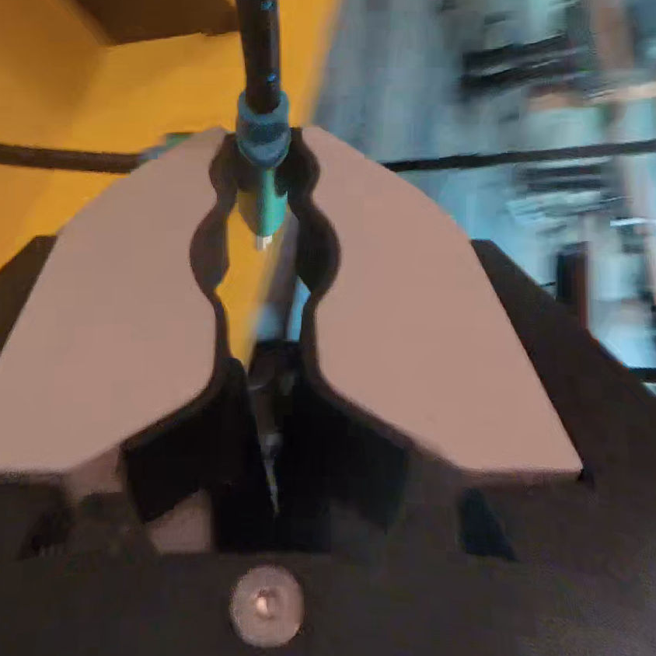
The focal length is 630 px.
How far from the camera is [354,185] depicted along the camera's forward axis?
0.346 ft

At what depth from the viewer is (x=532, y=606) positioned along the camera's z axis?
0.06m

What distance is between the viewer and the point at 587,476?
7.2 centimetres

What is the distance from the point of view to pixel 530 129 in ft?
13.79

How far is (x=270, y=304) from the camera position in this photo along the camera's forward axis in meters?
1.64

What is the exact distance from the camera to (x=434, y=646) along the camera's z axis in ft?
0.18

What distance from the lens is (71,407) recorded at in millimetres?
71

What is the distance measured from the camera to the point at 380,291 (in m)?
0.09
